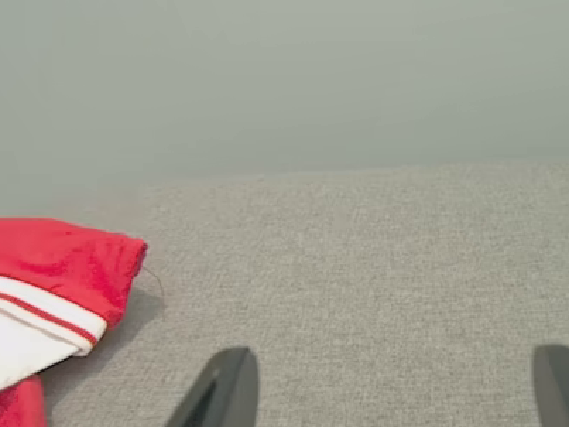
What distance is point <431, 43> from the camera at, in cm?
68.9 centimetres
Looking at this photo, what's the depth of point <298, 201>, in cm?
42.1 centimetres
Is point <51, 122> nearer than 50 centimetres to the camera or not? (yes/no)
No
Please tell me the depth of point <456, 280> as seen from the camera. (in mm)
299 millimetres
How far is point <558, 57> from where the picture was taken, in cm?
66.9 centimetres
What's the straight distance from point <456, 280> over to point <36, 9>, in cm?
59.3 centimetres
